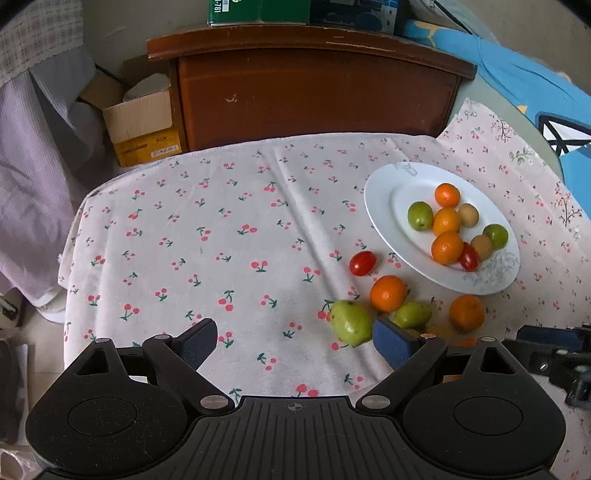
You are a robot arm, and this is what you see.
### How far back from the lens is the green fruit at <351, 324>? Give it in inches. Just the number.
7.1

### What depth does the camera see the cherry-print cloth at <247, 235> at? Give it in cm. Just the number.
25.1

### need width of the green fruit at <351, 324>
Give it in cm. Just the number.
3.5

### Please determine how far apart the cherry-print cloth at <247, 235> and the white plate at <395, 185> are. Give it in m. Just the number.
0.184

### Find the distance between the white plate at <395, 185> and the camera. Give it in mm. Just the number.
307

